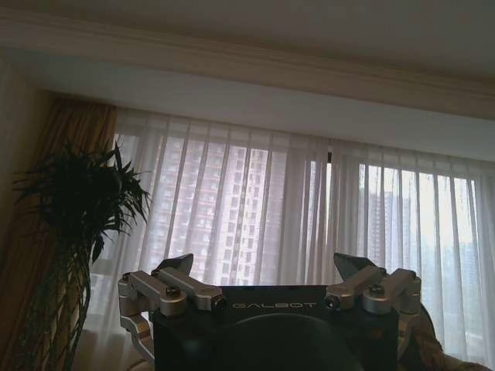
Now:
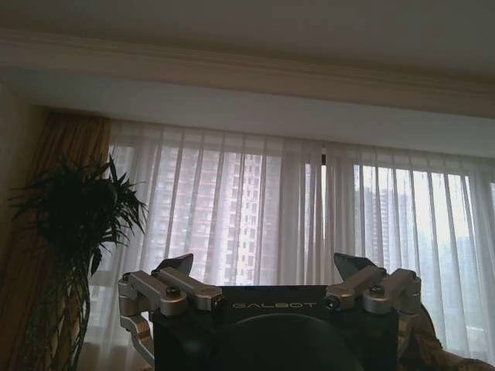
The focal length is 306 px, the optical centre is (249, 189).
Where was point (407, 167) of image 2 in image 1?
[414, 168]
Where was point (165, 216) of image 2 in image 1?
[166, 208]
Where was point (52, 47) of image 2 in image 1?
[61, 30]
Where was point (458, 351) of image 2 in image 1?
[457, 354]
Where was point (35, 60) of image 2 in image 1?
[44, 43]
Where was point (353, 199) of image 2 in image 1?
[357, 199]
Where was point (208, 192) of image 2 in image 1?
[209, 186]
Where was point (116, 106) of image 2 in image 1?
[123, 94]
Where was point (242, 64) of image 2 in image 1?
[253, 56]
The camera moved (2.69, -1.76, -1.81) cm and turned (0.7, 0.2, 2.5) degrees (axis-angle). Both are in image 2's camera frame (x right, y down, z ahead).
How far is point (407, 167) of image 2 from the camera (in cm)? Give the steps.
In image 1: (414, 168)
Lens distortion: small
Corrected for the turn = (414, 168) rotated by (-0.7, -0.2, -2.5) degrees = (411, 165)
Disparity in x = 411 − 407 = 4 px, too small to triangulate
Depth by eye ≈ 298.7 cm
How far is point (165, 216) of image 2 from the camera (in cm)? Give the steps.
In image 1: (166, 208)
Lens distortion: small
Corrected for the turn = (166, 208) rotated by (-0.7, -0.2, -2.5) degrees = (166, 215)
Disparity in x = 166 − 165 = 1 px, too small to triangulate
Depth by eye ≈ 262.6 cm
